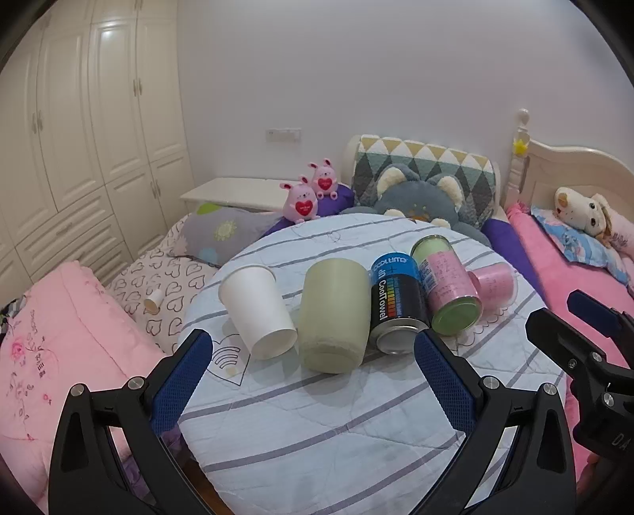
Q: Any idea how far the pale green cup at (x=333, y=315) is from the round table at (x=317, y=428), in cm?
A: approximately 10.7 centimeters
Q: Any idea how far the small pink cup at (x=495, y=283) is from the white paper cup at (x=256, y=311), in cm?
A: approximately 29.2 centimeters
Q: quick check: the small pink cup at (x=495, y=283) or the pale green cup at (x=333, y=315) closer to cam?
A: the pale green cup
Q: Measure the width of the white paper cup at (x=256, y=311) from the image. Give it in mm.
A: approximately 58 millimeters
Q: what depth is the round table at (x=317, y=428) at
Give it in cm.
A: approximately 18.0 centimeters
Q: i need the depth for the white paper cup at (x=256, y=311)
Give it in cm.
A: approximately 23.0 centimeters
